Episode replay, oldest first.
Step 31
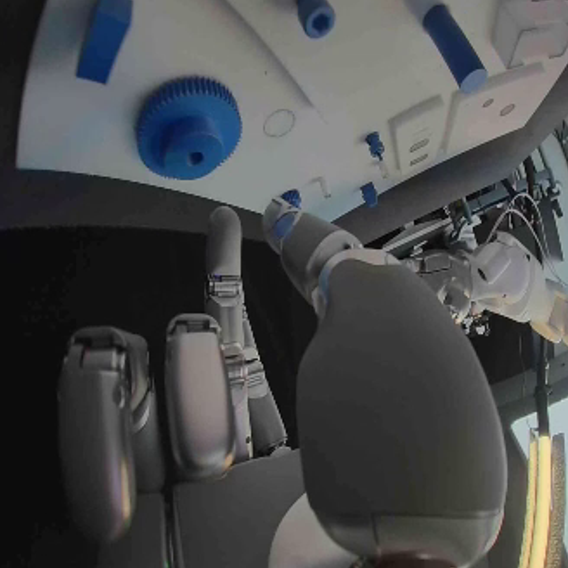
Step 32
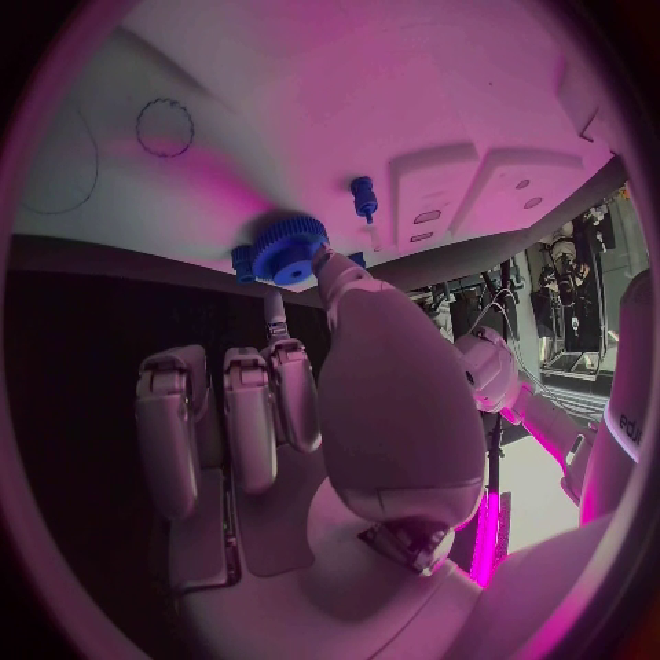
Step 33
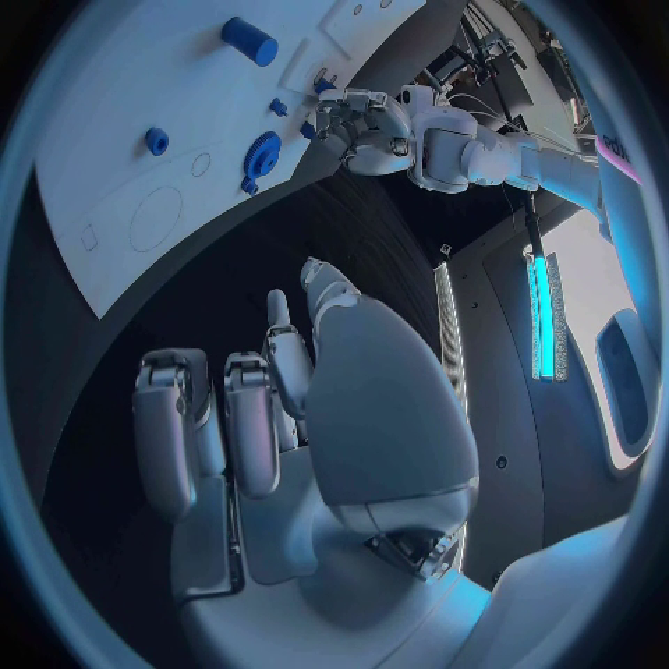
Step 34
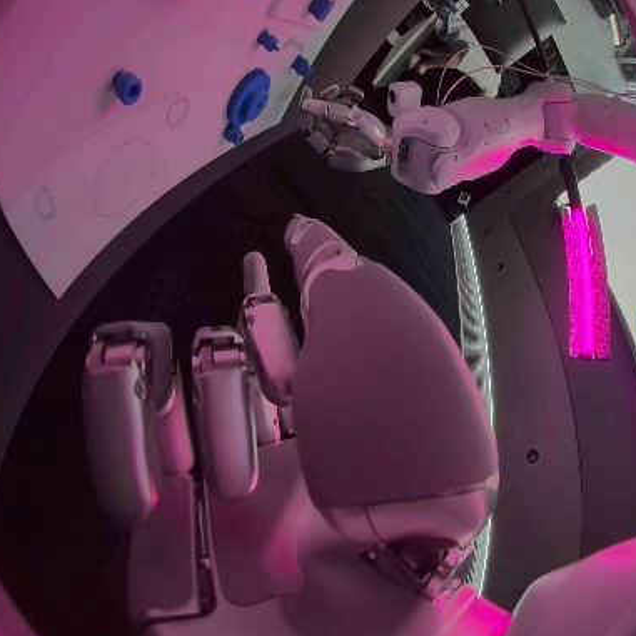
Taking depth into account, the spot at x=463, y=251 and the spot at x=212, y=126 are 254.7 cm apart.
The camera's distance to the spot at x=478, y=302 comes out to 161.7 cm.
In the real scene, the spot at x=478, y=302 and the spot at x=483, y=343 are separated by 35.3 cm, point to point.
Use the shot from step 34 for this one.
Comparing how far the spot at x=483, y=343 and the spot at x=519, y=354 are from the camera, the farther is the spot at x=483, y=343.
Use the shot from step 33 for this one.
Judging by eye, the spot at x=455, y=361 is 152.8 cm from the camera.
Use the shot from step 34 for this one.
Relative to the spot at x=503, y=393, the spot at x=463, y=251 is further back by 94.9 cm.
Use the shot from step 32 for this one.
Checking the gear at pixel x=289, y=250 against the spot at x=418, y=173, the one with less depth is the spot at x=418, y=173.
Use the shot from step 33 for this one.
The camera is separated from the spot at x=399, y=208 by 250.6 cm.
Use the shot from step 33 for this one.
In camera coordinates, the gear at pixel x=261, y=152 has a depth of 18.9 cm.
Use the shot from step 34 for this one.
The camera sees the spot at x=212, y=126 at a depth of 19.5 cm.
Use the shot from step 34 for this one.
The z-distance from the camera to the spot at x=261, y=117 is 28.0 cm.
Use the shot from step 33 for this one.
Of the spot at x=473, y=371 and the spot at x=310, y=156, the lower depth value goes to the spot at x=310, y=156.
